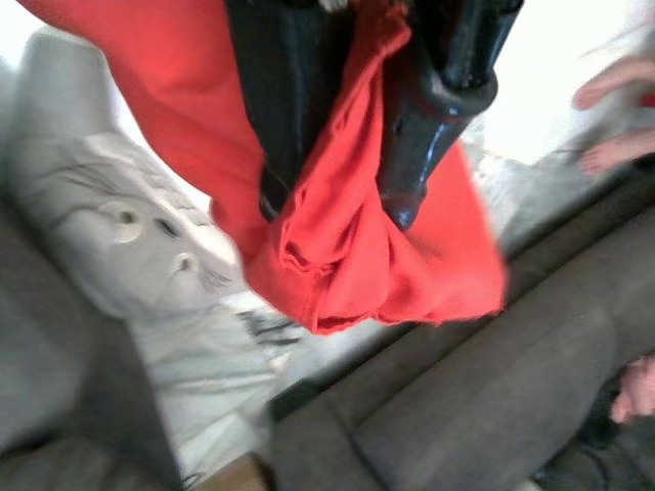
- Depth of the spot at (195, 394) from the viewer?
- roughly 943 mm
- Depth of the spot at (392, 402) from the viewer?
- roughly 974 mm
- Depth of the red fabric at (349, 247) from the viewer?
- roughly 69 mm
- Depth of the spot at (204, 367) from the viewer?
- roughly 920 mm
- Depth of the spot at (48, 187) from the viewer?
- roughly 502 mm
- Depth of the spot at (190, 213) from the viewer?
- roughly 686 mm
